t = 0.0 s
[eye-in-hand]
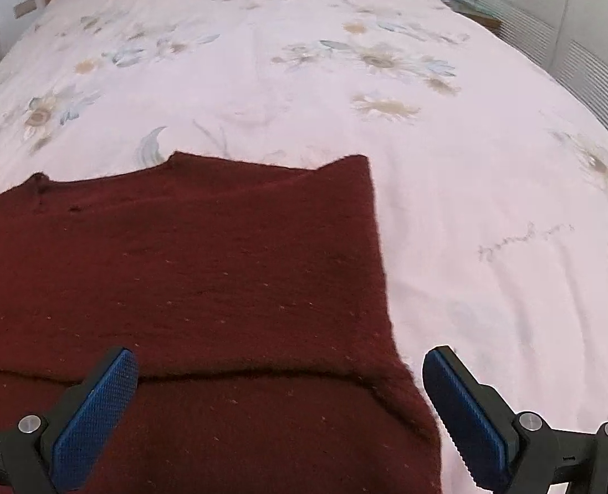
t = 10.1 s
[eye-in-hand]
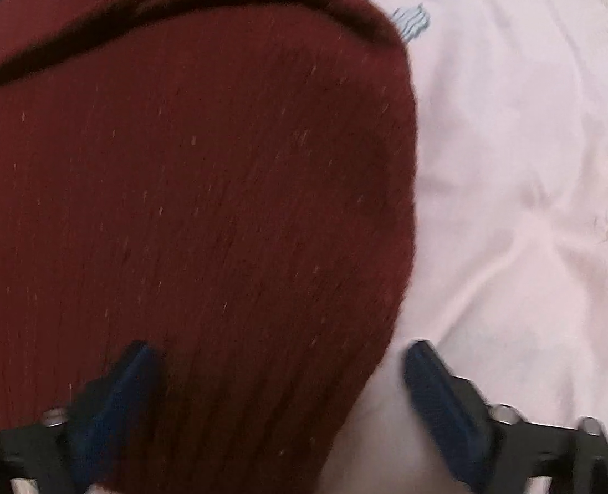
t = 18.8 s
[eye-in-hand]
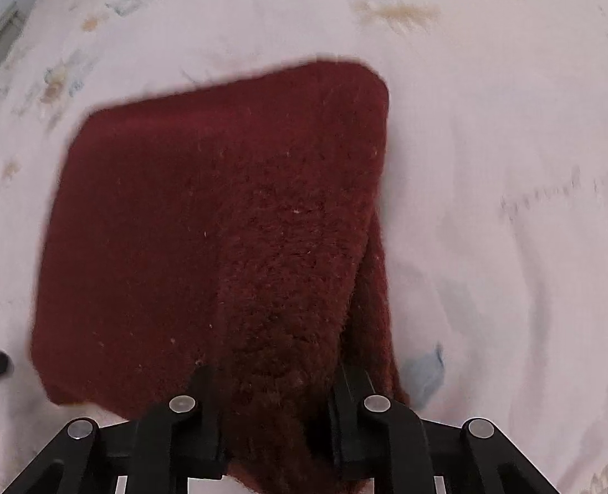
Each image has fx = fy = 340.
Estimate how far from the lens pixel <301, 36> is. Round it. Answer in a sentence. The image puts pixel <301, 36> at a depth of 29 centimetres.
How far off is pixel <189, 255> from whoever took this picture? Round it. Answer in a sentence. The distance between the lens and pixel <189, 255> is 15 centimetres.
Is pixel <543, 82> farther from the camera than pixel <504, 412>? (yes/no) Yes.
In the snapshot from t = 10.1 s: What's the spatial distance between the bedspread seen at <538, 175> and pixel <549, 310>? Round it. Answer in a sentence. The segment joining the bedspread seen at <538, 175> and pixel <549, 310> has a length of 7 centimetres.
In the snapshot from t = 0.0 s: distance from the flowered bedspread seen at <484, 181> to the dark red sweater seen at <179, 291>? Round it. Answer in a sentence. The dark red sweater seen at <179, 291> lies at a distance from the flowered bedspread seen at <484, 181> of about 29 centimetres.
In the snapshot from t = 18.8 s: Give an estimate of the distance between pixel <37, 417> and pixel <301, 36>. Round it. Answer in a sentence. As the crow flies, pixel <37, 417> to pixel <301, 36> is 46 centimetres.
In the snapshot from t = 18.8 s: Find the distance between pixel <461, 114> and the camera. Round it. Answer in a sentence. The image puts pixel <461, 114> at a depth of 22 centimetres.
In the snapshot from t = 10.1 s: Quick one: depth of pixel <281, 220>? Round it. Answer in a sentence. The depth at pixel <281, 220> is 13 centimetres.
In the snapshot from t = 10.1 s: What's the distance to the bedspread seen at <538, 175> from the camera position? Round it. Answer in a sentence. The distance from the camera to the bedspread seen at <538, 175> comes out to 14 centimetres.
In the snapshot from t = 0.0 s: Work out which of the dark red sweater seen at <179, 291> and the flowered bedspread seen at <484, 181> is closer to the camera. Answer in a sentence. Of the dark red sweater seen at <179, 291> and the flowered bedspread seen at <484, 181>, the shallower in depth is the dark red sweater.
